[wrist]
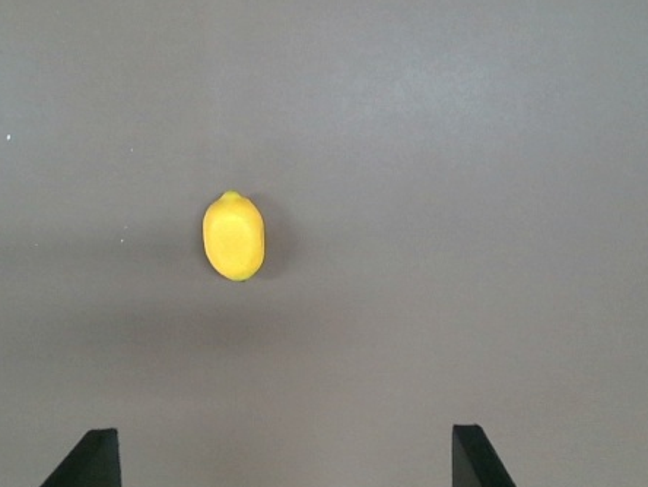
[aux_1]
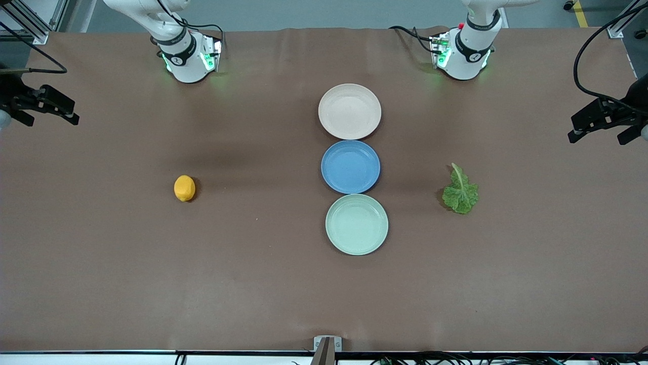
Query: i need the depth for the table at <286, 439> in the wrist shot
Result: ~25.2in
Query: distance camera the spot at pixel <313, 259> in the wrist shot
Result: ~23.9in
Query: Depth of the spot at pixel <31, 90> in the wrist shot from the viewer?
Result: ~22.8in
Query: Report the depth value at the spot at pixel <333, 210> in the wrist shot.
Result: ~23.5in
